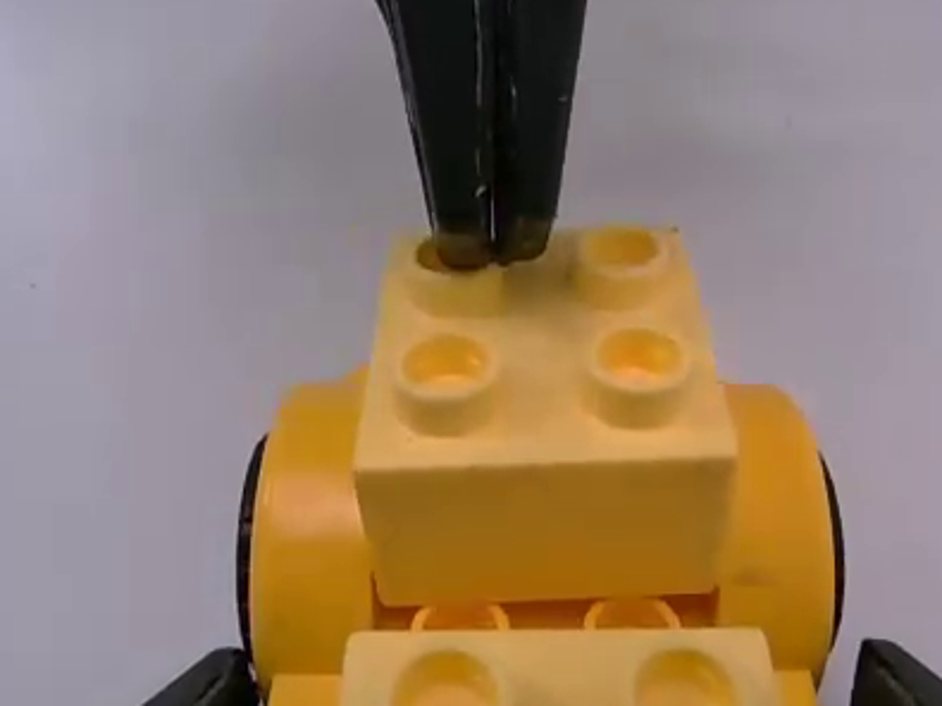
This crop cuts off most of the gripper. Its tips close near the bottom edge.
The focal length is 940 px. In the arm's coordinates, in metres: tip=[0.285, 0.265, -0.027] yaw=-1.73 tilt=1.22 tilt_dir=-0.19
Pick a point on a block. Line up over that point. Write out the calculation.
Block: pixel (544, 502)
Going straight down, the gripper lands at: (558, 699)
Error right in the image ≈ -0.003 m
Error up in the image ≈ 0.006 m
Image right, in the arm's axes = (cos(yaw), sin(yaw)) = (cos(-1.73), sin(-1.73)) = (-0.159, -0.987)
Image up, in the arm's axes = (-sin(yaw), cos(yaw)) = (0.987, -0.159)
Move = error right × image right + error up × image up = -0.003 × (-0.159, -0.987) + 0.006 × (0.987, -0.159) = (0.006, 0.002) m
Target = tip + move = (0.285, 0.265) + (0.006, 0.002) = (0.291, 0.267) m
Distance to move = √(0.006² + 0.002²) = 0.006 m
Lined up to begin with (within 0.02 m)? 0.006 < 0.02, so yes
